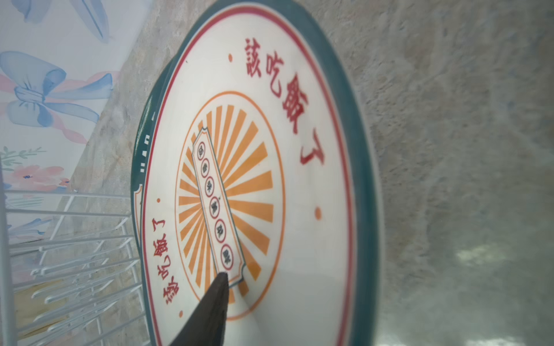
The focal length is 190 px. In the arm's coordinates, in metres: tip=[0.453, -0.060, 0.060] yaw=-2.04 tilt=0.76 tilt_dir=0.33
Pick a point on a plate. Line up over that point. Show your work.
Plate: at (254, 185)
Going straight down, the gripper lands at: (259, 283)
Error right in the image ≈ -0.006 m
Error up in the image ≈ 0.044 m
Image right, in the arm's axes = (cos(yaw), sin(yaw)) = (cos(-2.04), sin(-2.04)) = (-0.452, -0.892)
Image up, in the arm's axes = (-sin(yaw), cos(yaw)) = (0.892, -0.452)
Move = error right · image right + error up · image up = -0.006 · (-0.452, -0.892) + 0.044 · (0.892, -0.452) = (0.042, -0.015) m
New position = tip + move = (0.453, -0.060) + (0.042, -0.015) = (0.495, -0.075) m
Distance to move = √(0.042² + (-0.015)²) = 0.045 m
Lined up before moving (within 0.02 m)? 0.045 ≥ 0.02, so no
